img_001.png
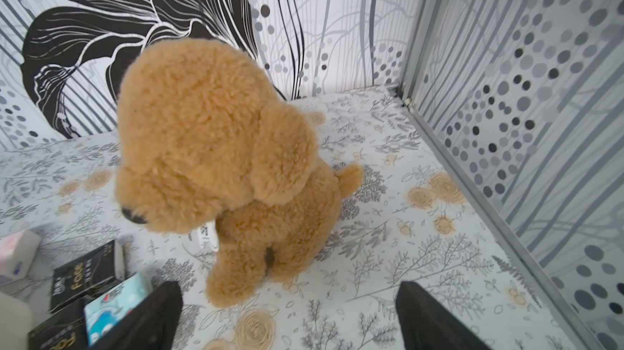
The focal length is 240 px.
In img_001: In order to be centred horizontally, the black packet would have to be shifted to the right.
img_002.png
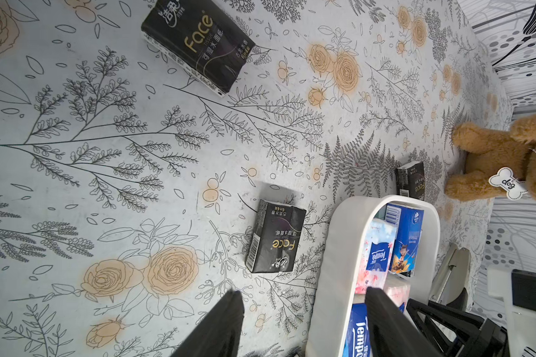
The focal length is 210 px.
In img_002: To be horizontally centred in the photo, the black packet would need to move right.
